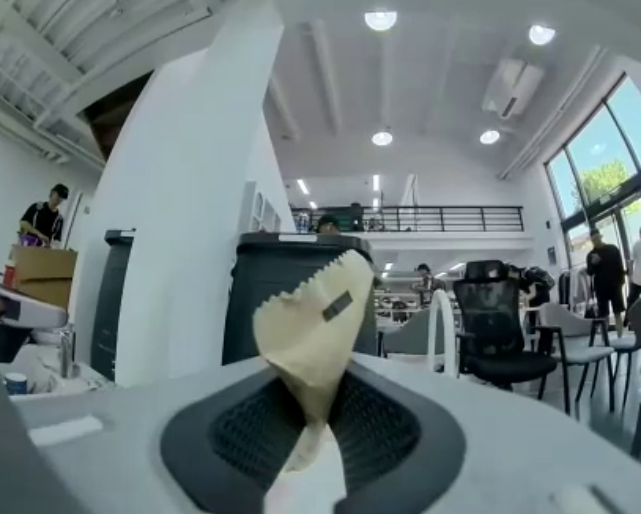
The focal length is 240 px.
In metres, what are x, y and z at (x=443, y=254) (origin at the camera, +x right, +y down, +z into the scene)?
(2.990, -0.023, 5.424)

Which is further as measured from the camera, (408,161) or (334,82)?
(408,161)

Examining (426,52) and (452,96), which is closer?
(426,52)

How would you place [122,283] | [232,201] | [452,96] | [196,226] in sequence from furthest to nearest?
[452,96]
[122,283]
[232,201]
[196,226]

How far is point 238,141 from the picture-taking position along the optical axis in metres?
0.788

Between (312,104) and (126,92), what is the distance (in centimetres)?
441.0

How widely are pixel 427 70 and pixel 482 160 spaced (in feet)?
9.446

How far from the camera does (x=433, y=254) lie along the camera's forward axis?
17.943 ft

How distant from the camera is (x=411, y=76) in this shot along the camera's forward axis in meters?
4.060

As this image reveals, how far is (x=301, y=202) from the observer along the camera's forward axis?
6685 millimetres

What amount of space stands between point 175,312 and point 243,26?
124.4cm

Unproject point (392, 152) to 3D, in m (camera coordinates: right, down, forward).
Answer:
(1.892, -2.706, 5.675)

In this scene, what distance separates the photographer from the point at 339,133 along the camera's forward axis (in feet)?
19.265

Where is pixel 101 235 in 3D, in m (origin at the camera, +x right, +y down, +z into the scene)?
(-1.186, -0.091, 1.021)

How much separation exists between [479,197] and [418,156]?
1.918 meters

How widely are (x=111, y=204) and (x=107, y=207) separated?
0.093ft

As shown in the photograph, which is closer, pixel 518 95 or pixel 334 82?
pixel 518 95

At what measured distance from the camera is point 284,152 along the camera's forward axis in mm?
6015

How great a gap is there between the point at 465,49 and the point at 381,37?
5.404ft

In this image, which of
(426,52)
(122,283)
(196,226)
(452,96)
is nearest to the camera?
(196,226)

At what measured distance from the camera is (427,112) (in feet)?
16.131

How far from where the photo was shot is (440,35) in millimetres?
3021

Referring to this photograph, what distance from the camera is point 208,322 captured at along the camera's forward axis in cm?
66.4
